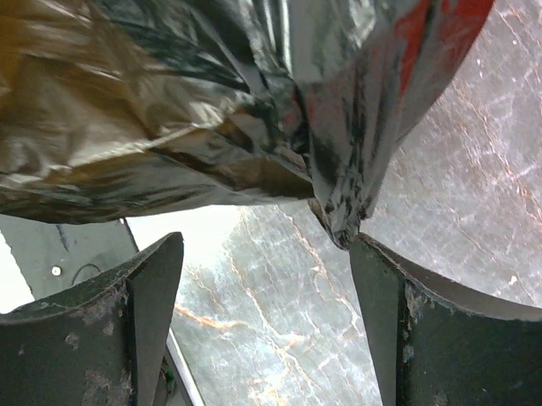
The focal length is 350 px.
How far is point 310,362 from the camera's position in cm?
34.3

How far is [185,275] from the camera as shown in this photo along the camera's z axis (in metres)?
0.330

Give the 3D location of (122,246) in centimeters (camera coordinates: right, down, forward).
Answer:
(-14.0, 4.1, 32.6)

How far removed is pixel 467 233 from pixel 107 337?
12.79 inches

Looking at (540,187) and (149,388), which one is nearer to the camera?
(149,388)

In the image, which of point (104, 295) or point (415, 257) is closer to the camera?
point (104, 295)

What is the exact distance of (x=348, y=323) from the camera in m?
0.336

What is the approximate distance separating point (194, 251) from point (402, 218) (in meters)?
0.196

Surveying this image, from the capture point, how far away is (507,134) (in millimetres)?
305

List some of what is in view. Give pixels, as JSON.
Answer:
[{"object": "bag", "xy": [343, 164]}]

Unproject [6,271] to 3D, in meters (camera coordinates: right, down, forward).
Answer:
(-0.253, 0.065, 0.329)

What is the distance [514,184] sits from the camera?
0.312m

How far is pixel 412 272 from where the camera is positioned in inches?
3.86

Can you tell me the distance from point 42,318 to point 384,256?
0.309ft

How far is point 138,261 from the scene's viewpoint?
11.2 centimetres

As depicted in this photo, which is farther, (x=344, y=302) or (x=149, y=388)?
(x=344, y=302)

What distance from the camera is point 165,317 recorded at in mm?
126

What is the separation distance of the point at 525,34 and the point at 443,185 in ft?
0.469
